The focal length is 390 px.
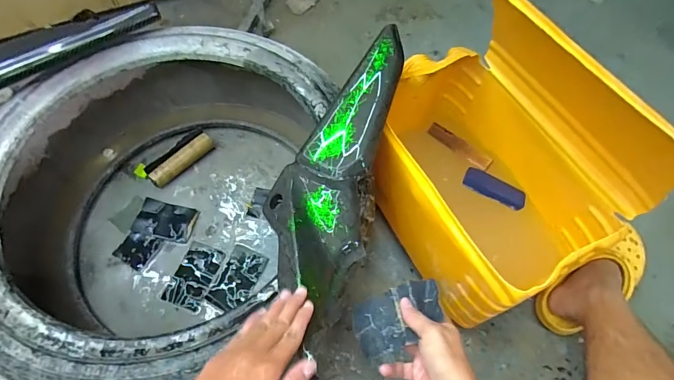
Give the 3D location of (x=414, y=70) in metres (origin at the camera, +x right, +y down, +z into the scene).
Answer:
(0.125, -0.193, 0.634)

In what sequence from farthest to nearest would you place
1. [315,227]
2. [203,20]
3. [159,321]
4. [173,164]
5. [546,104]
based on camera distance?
[203,20]
[173,164]
[159,321]
[546,104]
[315,227]

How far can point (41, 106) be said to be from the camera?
60.8 centimetres

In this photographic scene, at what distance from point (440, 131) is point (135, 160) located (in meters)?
0.621

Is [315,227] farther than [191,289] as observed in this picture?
No

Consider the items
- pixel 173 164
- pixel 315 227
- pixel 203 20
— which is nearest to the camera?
pixel 315 227

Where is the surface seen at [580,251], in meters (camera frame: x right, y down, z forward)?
(0.309, 0.078, 0.497)

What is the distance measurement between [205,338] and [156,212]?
1.289ft

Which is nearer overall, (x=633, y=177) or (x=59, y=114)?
(x=633, y=177)

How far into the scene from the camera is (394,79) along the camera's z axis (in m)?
0.558

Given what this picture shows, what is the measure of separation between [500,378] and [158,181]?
71.1 centimetres

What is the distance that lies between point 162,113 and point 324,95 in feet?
1.312

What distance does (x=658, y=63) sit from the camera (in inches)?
37.63

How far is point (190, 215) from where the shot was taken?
2.526ft

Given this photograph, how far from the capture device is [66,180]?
28.58 inches

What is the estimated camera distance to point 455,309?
61.3 centimetres

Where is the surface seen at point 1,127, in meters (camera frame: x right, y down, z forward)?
(-0.494, -0.092, 0.578)

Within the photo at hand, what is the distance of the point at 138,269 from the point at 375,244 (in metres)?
0.441

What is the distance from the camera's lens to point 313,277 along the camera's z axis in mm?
462

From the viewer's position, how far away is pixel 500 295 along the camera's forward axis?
49.3 cm

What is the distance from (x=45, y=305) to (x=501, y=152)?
2.668 feet

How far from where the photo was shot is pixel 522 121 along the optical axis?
0.655 meters

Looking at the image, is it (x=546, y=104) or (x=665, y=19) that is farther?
(x=665, y=19)
